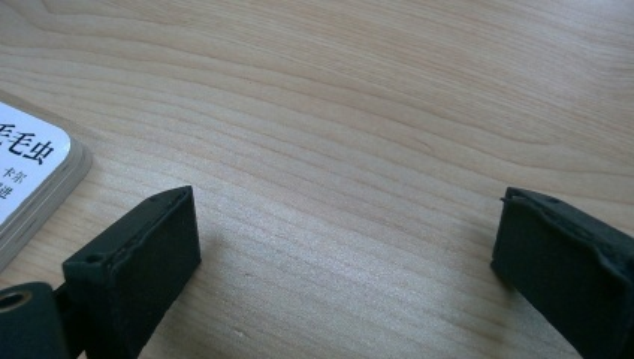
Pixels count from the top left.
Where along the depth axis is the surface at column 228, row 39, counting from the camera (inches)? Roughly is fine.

6

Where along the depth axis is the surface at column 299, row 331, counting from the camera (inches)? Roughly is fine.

4

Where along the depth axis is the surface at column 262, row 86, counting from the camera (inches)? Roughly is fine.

5

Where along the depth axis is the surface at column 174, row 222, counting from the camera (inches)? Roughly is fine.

3

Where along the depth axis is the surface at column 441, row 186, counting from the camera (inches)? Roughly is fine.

4

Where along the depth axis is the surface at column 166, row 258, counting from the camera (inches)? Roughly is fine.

3

